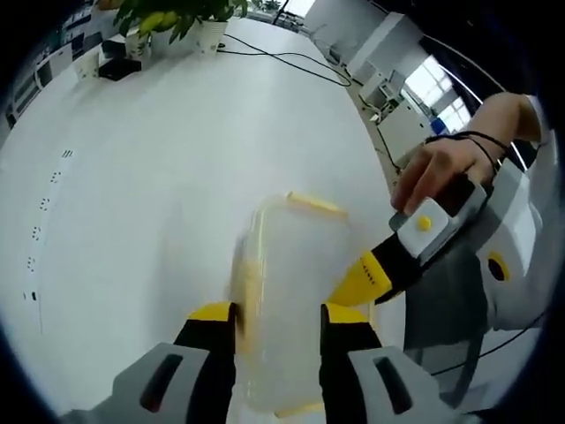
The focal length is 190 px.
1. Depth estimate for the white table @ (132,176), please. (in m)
Approx. 0.17m
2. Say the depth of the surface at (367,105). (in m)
Approx. 2.57m
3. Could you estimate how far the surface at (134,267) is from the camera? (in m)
Approx. 0.14m
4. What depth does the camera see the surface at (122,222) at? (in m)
Approx. 0.15m
